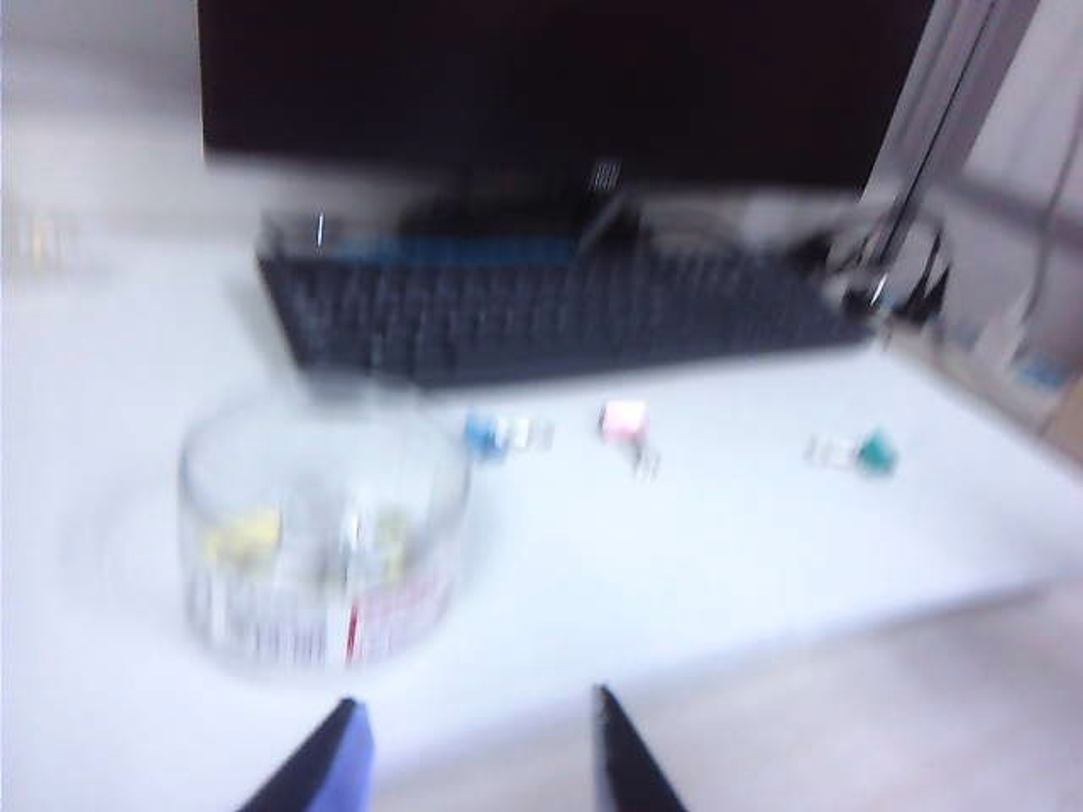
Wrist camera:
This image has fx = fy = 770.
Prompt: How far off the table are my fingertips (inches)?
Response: Approx. 6.0 inches.

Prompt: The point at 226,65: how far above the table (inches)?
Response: Approx. 5.2 inches.

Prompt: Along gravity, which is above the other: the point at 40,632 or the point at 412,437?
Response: The point at 412,437.

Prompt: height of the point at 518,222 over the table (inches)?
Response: Approx. 1.2 inches.

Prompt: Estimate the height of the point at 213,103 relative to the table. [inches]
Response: Approx. 4.4 inches.

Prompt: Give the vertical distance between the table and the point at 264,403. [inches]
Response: Approx. 2.4 inches.

